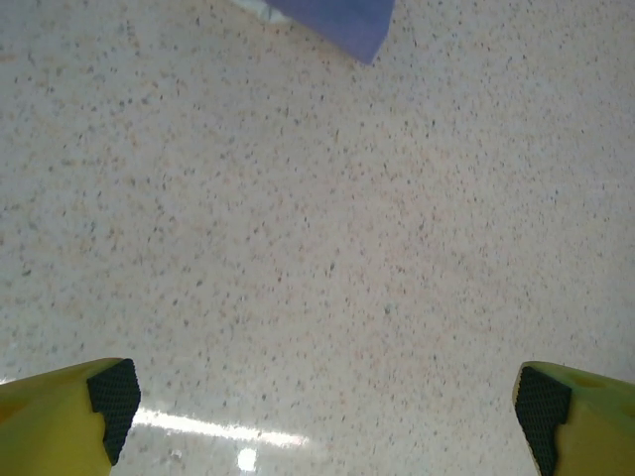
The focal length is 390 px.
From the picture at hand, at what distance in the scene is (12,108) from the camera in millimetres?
196

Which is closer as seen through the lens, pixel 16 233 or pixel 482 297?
pixel 16 233

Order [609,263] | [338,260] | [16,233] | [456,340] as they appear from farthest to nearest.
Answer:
[609,263]
[456,340]
[338,260]
[16,233]

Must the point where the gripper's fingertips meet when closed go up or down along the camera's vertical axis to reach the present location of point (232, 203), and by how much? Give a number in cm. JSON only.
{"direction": "up", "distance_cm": 5.6}

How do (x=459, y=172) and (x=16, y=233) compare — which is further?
(x=459, y=172)

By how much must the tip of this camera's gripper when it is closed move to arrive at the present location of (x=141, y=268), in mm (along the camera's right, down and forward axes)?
(-107, -16, 138)

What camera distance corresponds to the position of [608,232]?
0.427 meters

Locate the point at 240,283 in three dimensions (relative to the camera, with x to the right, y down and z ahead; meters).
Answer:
(-0.051, 0.030, 0.258)

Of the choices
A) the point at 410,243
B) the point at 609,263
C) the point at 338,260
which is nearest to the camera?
the point at 338,260

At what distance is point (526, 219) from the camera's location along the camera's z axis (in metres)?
0.368

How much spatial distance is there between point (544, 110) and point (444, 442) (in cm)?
32.6

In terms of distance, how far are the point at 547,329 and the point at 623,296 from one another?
138 millimetres

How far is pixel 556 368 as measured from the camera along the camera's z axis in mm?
82

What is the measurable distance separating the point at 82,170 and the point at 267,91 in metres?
0.119

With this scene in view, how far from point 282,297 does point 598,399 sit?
217 millimetres

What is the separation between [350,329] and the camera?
11.78 inches

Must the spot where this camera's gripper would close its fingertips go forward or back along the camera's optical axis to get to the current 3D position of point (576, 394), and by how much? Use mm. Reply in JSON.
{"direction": "back", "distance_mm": 22}

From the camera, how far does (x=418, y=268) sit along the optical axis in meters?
0.319

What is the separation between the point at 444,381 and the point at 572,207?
0.736 ft

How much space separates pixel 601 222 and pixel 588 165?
69 mm

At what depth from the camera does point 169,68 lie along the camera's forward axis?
0.224 meters

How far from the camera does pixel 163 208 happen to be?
232 millimetres

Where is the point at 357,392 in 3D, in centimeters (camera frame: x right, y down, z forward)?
(3.2, 12.4, 30.9)

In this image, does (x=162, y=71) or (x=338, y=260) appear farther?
(x=338, y=260)

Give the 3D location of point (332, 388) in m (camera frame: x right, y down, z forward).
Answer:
(0.012, 0.117, 0.299)

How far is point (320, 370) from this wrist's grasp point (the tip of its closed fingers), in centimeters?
21.0

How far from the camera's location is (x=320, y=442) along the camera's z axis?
300mm
